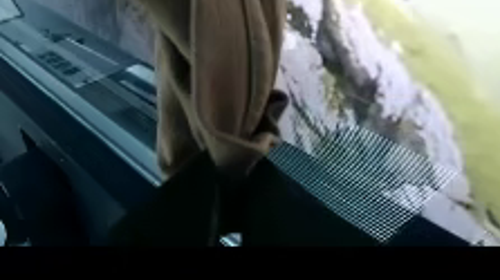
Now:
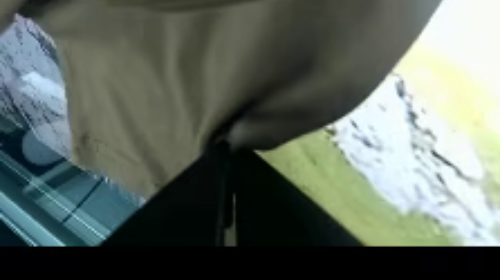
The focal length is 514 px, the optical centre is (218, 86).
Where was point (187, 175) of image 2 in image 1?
on the gripper
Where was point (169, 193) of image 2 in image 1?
on the gripper
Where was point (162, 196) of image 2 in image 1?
on the gripper
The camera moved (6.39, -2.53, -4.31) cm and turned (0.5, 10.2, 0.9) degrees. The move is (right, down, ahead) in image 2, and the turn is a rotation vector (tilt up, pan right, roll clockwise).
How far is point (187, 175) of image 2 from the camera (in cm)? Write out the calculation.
Match in image 1: it moves with the camera, so can't triangulate
Estimated depth: about 13.4 cm
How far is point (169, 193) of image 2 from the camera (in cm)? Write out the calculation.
Match in image 1: it moves with the camera, so can't triangulate
Estimated depth: about 12.2 cm
